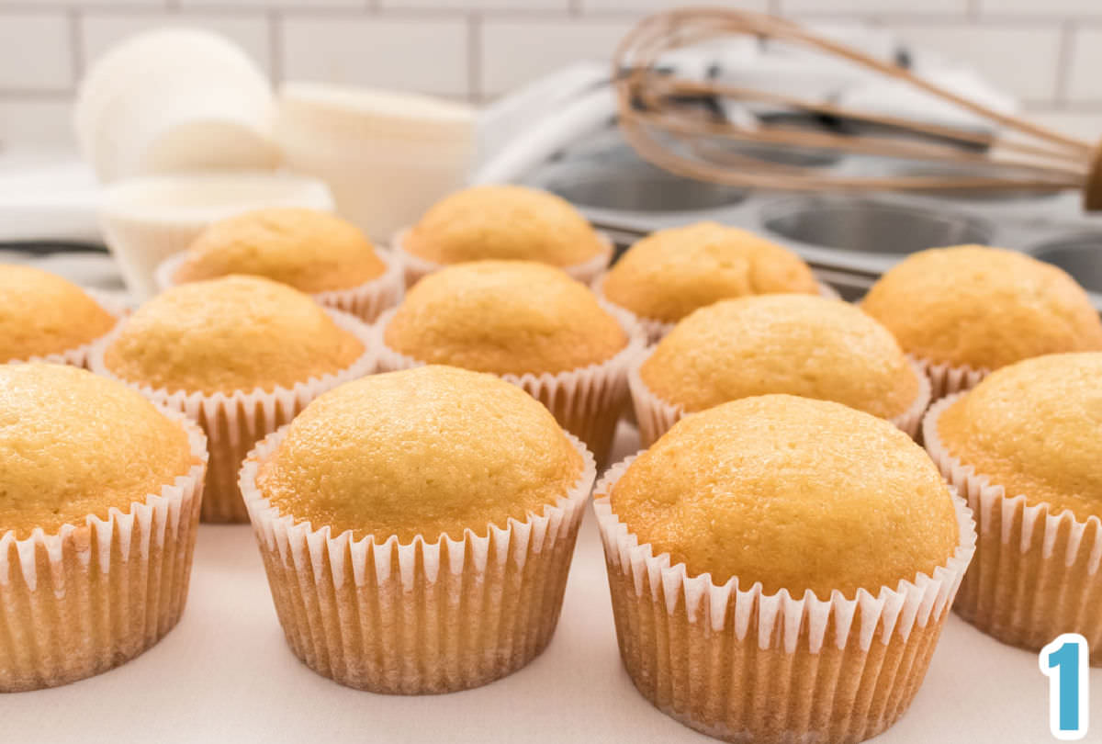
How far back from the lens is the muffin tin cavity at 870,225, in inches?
21.9
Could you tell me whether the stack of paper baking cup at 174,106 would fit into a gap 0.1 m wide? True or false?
true
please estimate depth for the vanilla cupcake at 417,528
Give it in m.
0.349
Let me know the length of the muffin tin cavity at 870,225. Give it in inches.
2.8
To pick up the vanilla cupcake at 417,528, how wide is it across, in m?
0.069
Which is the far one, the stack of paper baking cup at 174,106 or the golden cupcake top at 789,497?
stack of paper baking cup
